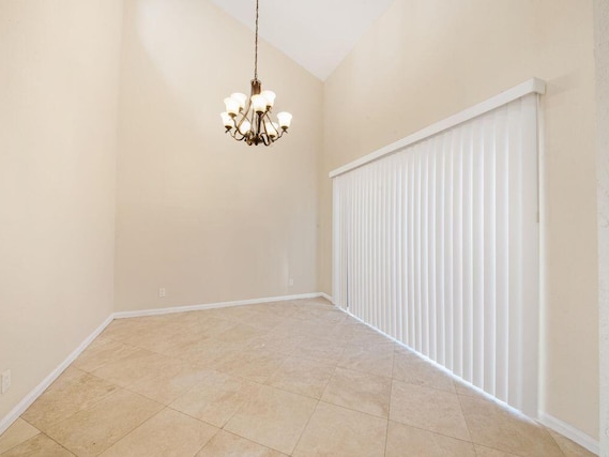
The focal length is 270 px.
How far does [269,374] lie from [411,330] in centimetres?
150

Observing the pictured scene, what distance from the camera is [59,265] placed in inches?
92.3

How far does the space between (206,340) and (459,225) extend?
9.33ft

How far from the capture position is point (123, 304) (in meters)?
3.79

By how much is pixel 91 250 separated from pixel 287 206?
280cm

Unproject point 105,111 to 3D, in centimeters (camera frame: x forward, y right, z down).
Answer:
(332, -244, -143)

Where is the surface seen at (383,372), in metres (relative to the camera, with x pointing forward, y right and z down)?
(2.30, 0.70, 1.26)

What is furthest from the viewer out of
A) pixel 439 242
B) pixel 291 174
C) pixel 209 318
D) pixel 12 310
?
pixel 291 174

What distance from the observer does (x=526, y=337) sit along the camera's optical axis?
171cm

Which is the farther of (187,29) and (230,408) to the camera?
(187,29)

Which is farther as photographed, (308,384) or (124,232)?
(124,232)

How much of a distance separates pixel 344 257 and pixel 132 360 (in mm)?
2880

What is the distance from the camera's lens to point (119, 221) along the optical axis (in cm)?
378

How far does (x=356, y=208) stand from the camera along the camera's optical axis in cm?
380

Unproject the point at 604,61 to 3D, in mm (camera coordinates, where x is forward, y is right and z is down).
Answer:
(788, 917, -510)

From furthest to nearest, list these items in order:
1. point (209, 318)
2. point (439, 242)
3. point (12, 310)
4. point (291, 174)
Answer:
point (291, 174) → point (209, 318) → point (439, 242) → point (12, 310)

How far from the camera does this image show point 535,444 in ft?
4.84

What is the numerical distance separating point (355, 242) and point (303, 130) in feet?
7.87

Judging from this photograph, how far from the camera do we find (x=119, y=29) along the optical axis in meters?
3.66

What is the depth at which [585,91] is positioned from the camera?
57.3 inches

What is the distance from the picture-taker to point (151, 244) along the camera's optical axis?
12.9 ft

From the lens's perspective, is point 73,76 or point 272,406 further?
point 73,76

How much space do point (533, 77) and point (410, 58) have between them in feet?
4.89
